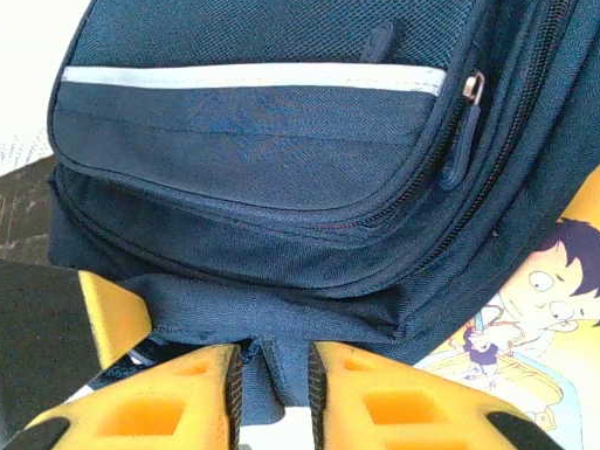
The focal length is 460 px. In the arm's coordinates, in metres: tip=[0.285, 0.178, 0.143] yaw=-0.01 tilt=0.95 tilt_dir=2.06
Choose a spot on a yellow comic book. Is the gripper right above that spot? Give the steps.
Yellow comic book: pixel (558, 320)
Spot straight below the gripper: (420, 359)
Gap right in the picture ≈ 0.048 m
Gap up in the picture ≈ 0.012 m
Picture right, in the arm's axes = (cos(yaw), sin(yaw)) = (cos(-0.01), sin(-0.01)) = (1.000, -0.010)
Picture up, in the arm's axes = (-sin(yaw), cos(yaw)) = (0.010, 1.000)
Move = gap right * picture right + gap up * picture up = 0.048 * (1.000, -0.010) + 0.012 * (0.010, 1.000) = (0.048, 0.012) m
Goal = tip + move = (0.285, 0.178) + (0.048, 0.012) = (0.333, 0.190) m
Length of the move = sqrt(0.048^2 + 0.012^2) = 0.049 m
Lined up (within 0.02 m)? 0.049 >= 0.02, so no
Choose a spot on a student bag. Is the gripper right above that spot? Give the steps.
Student bag: pixel (277, 84)
Spot straight below the gripper: (420, 359)
Gap right in the picture ≈ -0.028 m
Gap up in the picture ≈ 0.104 m
Picture right, in the arm's axes = (cos(yaw), sin(yaw)) = (cos(-0.01), sin(-0.01)) = (1.000, -0.010)
Picture up, in the arm's axes = (-sin(yaw), cos(yaw)) = (0.010, 1.000)
Move = gap right * picture right + gap up * picture up = -0.028 * (1.000, -0.010) + 0.104 * (0.010, 1.000) = (-0.027, 0.104) m
Goal = tip + move = (0.285, 0.178) + (-0.027, 0.104) = (0.258, 0.282) m
Length of the move = sqrt((-0.027)^2 + 0.104^2) = 0.107 m
Lined up (within 0.02 m)? 0.107 >= 0.02, so no
